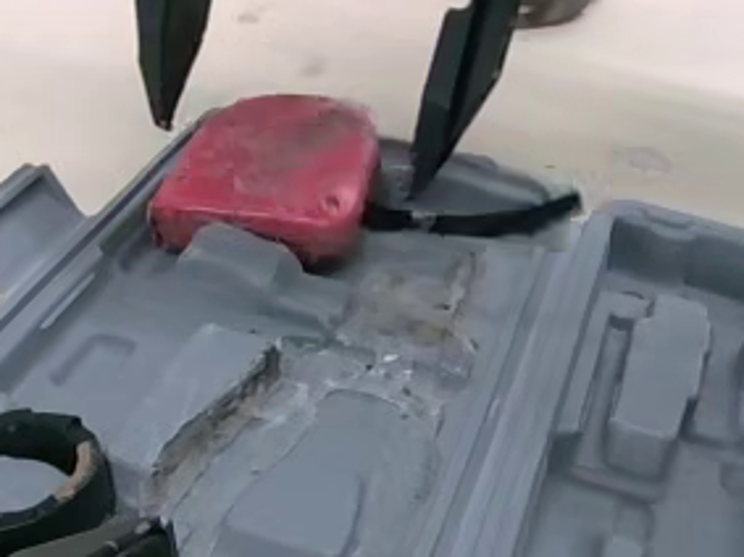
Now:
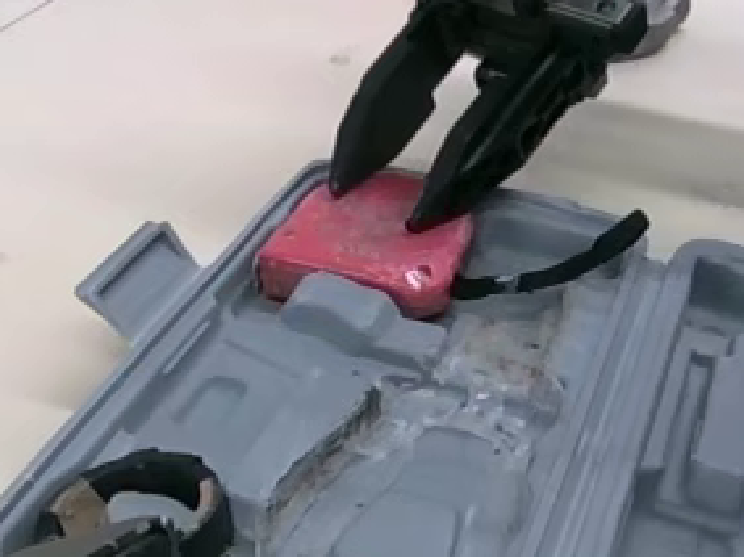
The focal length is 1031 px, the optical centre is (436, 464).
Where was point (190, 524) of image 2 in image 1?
[65, 490]
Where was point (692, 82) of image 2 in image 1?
[608, 50]
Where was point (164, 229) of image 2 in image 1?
[43, 173]
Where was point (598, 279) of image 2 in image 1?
[511, 243]
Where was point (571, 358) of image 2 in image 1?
[483, 320]
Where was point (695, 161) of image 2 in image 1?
[613, 126]
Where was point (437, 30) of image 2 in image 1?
moved
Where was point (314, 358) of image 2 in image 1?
[208, 317]
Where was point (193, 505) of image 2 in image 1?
[69, 470]
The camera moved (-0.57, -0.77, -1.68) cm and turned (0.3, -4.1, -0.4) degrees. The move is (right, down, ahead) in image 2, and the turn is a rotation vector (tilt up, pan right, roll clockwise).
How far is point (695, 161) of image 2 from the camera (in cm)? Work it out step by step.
In image 1: (613, 126)
Lens distortion: small
With the camera's turn undone = (613, 126) rotated by (-0.3, 4.1, 0.4) degrees = (692, 128)
Shift in y = 128 - 161 = -33 px
Pixels from centre = 128 - 464 = -336 px
Depth = (focal length × move down - pixels from centre × move ahead) / shift = (1031 × (-0.77) - (-336) × (-1.68)) / (-33) = (-793.87 - 564.48) / (-33) = -1358.35 / (-33) = 41.2 cm
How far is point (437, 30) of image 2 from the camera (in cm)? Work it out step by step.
In image 1: it moved, so can't triangulate
Estimated depth ≈ 33.3 cm
